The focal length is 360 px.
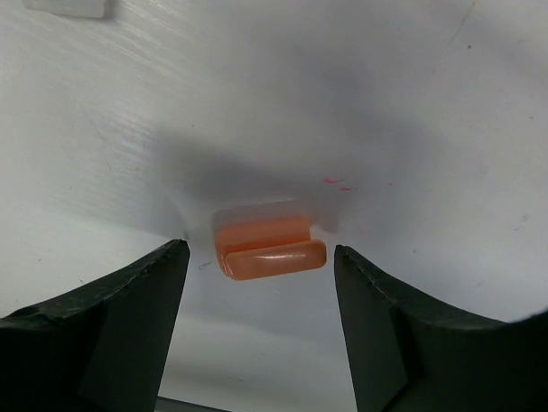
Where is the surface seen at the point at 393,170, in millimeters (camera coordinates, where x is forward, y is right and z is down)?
(146, 49, -15)

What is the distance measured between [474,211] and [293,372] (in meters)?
0.14

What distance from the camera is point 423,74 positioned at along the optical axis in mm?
127

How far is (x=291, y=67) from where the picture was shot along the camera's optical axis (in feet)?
0.40

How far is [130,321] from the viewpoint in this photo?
9.2 cm

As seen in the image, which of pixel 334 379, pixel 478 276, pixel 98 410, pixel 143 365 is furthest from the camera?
pixel 334 379

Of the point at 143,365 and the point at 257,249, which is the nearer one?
the point at 143,365

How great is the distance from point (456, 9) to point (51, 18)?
130mm

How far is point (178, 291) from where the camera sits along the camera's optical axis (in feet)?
0.46

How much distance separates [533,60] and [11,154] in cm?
19.5

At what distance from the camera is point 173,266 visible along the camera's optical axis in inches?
5.20

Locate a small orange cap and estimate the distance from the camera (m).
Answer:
(268, 248), 0.146 m

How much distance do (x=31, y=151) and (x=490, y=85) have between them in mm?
173

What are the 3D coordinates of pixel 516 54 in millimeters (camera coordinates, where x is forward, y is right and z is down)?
(126, 87, -54)

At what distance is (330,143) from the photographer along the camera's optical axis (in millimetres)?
138

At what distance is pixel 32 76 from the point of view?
11.8 centimetres

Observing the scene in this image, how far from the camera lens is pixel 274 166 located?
14.2 centimetres

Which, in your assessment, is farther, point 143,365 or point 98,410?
point 143,365
